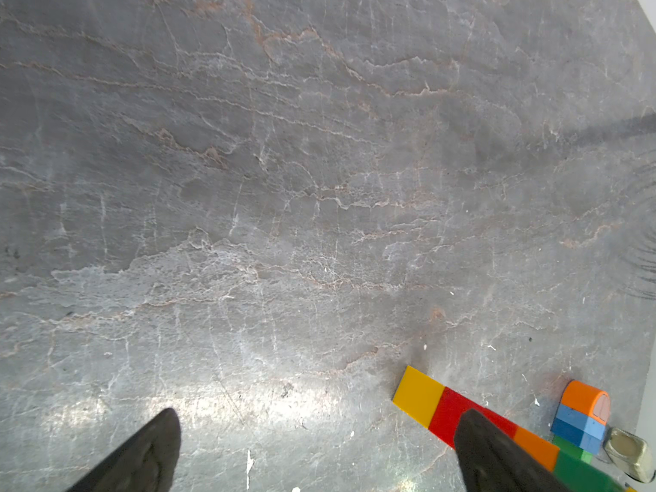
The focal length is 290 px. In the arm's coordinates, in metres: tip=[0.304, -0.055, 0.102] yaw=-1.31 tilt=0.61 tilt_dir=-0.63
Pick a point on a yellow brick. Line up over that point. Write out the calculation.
Yellow brick: pixel (419, 393)
Spot straight below the gripper: (247, 330)
Offset right in the picture ≈ 0.128 m
Offset up in the picture ≈ -0.063 m
Picture right, in the arm's axes = (cos(yaw), sin(yaw)) = (cos(-1.31), sin(-1.31)) = (0.258, -0.966)
Picture up, in the arm's axes = (-sin(yaw), cos(yaw)) = (0.966, 0.258)
Move = offset right * picture right + offset up * picture up = 0.128 * (0.258, -0.966) + (-0.063) * (0.966, 0.258) = (-0.028, -0.140) m
New position = tip + move = (0.304, -0.055) + (-0.028, -0.140) = (0.276, -0.195) m
Length of the move = sqrt((-0.028)^2 + (-0.140)^2) = 0.143 m
Lined up to begin with (within 0.02 m)? 0.143 >= 0.02, so no
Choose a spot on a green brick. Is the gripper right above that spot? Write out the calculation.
Green brick: pixel (593, 480)
Spot straight below the gripper: (247, 330)
Offset right in the picture ≈ 0.120 m
Offset up in the picture ≈ -0.047 m
Picture right, in the arm's axes = (cos(yaw), sin(yaw)) = (cos(-1.31), sin(-1.31)) = (0.258, -0.966)
Picture up, in the arm's axes = (-sin(yaw), cos(yaw)) = (0.966, 0.258)
Move = offset right * picture right + offset up * picture up = 0.120 * (0.258, -0.966) + (-0.047) * (0.966, 0.258) = (-0.014, -0.128) m
New position = tip + move = (0.304, -0.055) + (-0.014, -0.128) = (0.290, -0.183) m
Length of the move = sqrt((-0.014)^2 + (-0.128)^2) = 0.129 m
Lined up (within 0.02 m)? 0.129 >= 0.02, so no
